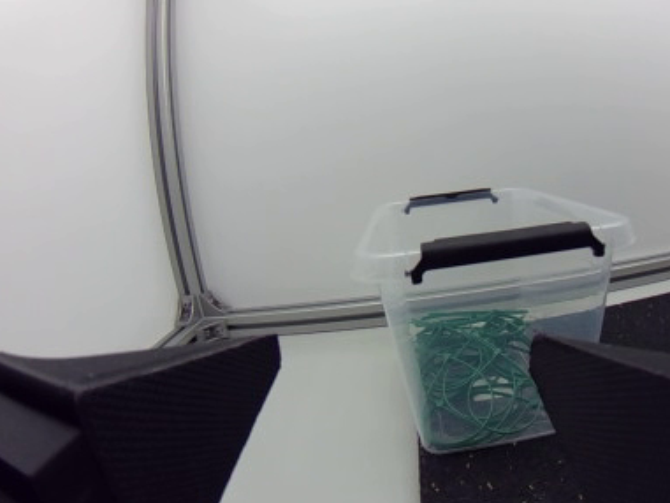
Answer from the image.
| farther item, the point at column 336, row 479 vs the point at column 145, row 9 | the point at column 145, row 9 |
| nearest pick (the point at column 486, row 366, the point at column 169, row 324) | the point at column 486, row 366 |
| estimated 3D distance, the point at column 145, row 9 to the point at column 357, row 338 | 0.66 meters |
